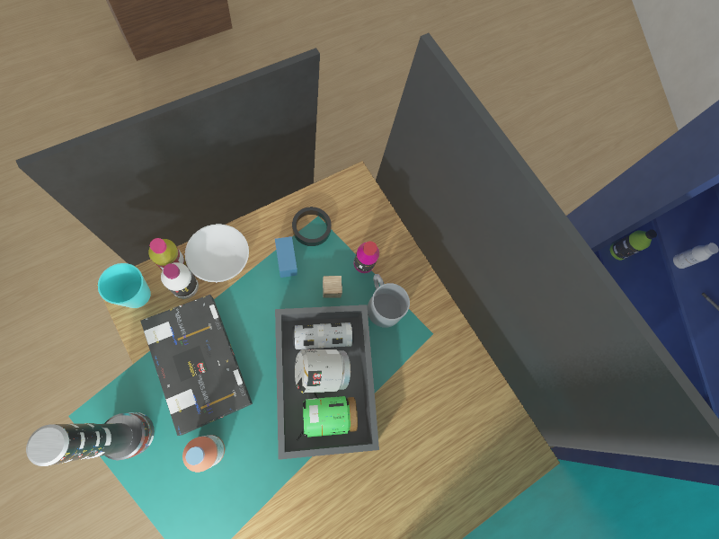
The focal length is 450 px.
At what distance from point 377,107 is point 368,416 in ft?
5.96

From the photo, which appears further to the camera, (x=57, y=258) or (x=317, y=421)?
(x=57, y=258)

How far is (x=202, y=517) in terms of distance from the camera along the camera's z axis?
892 millimetres

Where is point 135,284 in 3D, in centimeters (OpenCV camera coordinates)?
(-50.7, 3.4, 101.5)

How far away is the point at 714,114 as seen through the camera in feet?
3.54

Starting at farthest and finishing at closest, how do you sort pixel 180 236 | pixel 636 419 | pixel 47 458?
pixel 180 236 > pixel 636 419 > pixel 47 458

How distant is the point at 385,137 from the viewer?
229.5 centimetres

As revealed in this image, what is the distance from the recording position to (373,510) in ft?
3.06

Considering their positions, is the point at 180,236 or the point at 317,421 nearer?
the point at 317,421

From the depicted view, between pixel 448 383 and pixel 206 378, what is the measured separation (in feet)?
1.76

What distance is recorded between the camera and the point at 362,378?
3.319 ft

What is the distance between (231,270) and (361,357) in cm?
36.3

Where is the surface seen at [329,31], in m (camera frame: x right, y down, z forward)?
(-0.166, -1.307, 2.465)

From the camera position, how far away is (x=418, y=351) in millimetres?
1050

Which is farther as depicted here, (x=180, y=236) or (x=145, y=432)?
(x=180, y=236)

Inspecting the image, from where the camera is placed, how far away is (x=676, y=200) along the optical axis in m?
0.92

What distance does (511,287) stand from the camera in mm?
1001

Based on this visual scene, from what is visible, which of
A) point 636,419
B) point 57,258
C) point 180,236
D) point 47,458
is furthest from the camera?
point 57,258

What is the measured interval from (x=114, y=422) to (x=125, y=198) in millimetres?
631

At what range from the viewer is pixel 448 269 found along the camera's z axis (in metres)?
1.24

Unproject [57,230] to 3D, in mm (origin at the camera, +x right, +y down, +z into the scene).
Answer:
(-1311, -169, 1943)

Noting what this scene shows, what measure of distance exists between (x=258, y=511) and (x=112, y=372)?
1185mm

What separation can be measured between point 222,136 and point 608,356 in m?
1.05
